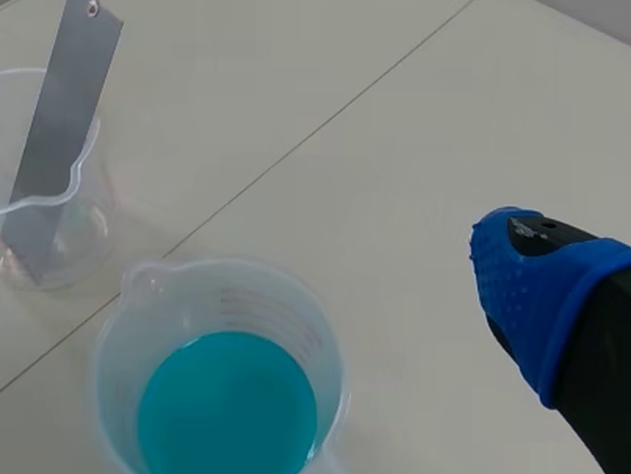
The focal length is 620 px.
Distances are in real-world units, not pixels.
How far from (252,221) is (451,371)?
0.455 ft

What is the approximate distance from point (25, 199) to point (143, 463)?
123mm

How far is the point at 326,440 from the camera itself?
0.22 m

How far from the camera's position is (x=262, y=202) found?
14.55 inches

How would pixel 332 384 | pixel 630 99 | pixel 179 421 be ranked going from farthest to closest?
pixel 630 99
pixel 179 421
pixel 332 384

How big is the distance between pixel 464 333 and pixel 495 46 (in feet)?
0.75

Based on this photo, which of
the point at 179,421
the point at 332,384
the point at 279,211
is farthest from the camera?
the point at 279,211

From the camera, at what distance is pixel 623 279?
0.278 ft

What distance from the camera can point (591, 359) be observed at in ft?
0.29

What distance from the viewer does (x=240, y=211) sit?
365mm

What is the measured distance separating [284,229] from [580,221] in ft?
0.58

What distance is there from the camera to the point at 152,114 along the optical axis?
402mm

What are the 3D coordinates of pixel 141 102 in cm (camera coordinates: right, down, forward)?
(-11.8, -9.2, 40.7)

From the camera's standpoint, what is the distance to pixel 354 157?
39.0 cm

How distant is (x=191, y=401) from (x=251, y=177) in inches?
5.84

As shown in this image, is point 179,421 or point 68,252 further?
point 68,252

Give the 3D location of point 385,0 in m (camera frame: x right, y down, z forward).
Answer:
(0.054, -0.183, 0.469)

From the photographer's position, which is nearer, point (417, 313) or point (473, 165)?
point (417, 313)

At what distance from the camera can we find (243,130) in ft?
1.31

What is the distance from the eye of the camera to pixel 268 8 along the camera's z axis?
461mm

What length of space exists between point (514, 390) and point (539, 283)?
24.2 cm

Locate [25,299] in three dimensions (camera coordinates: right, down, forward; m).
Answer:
(-0.159, 0.034, 0.328)
